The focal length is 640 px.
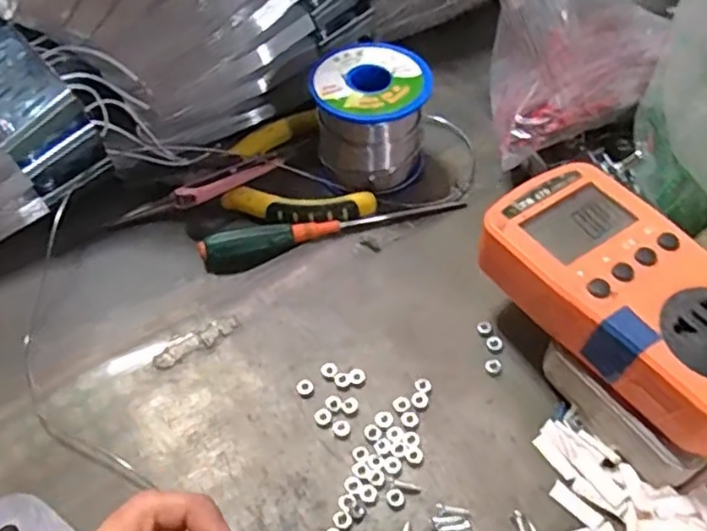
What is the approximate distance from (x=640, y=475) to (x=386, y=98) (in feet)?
0.70

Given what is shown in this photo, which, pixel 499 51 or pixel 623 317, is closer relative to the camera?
pixel 623 317

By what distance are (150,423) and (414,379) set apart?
0.12 metres

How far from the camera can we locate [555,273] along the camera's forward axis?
262mm

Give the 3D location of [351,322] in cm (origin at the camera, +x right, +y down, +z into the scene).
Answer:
(-0.1, 2.9, 32.5)

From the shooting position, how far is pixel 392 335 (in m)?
0.32

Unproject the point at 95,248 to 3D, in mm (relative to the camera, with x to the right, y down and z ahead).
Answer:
(-144, -10, 358)

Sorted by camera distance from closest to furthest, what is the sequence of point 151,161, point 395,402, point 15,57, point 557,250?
1. point 557,250
2. point 395,402
3. point 15,57
4. point 151,161

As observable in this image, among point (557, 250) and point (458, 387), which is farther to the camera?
point (458, 387)

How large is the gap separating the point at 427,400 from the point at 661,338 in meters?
0.10

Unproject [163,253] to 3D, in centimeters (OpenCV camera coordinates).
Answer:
(-10.5, -0.7, 35.6)

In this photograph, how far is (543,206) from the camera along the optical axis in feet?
0.93

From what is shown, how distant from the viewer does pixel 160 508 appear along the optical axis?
229 millimetres

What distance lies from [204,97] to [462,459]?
25.2cm

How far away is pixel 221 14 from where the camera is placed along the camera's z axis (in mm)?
348

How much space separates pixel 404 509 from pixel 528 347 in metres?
0.10

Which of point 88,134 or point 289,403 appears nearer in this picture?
point 289,403

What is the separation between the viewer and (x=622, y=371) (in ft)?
0.81

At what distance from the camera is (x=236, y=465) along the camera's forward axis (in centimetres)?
28.0

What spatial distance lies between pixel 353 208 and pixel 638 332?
6.65 inches

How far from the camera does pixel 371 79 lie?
0.35m

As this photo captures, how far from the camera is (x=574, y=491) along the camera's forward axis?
26.8 centimetres

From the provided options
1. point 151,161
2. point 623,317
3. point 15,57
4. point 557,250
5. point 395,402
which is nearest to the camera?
point 623,317
